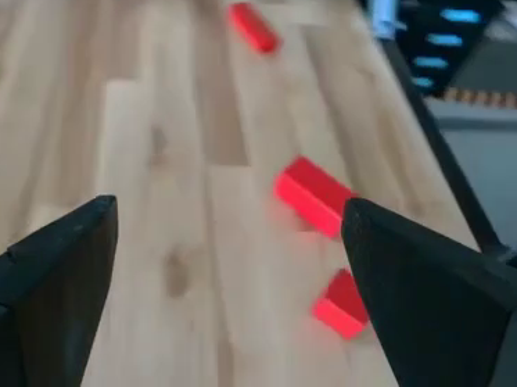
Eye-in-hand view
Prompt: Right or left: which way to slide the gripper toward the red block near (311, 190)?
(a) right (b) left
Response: a

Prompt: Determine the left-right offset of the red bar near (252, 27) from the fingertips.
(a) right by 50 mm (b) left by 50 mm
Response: a

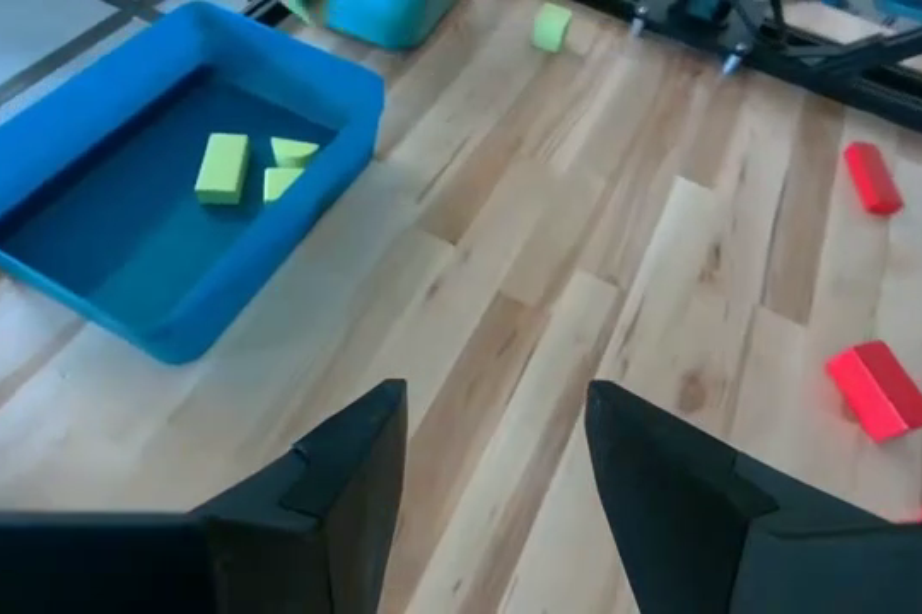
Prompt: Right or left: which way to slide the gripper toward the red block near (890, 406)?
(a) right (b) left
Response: a

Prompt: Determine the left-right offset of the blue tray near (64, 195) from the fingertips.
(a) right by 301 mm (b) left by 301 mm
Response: b

